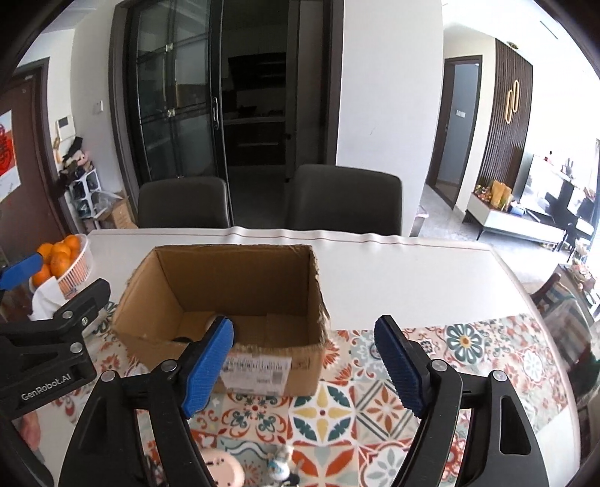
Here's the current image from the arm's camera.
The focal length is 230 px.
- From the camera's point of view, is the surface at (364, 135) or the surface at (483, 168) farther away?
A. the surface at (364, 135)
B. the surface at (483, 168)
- B.
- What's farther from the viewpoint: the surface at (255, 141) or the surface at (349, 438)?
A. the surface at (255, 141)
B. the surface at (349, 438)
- A.
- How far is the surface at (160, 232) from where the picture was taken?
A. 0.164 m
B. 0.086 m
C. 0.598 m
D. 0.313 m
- C.
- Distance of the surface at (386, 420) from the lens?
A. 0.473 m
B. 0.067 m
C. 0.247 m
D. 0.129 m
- C.
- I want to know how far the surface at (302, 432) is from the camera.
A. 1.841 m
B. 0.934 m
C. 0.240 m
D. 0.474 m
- C.
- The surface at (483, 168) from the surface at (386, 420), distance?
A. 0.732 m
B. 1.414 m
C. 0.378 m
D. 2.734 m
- D.
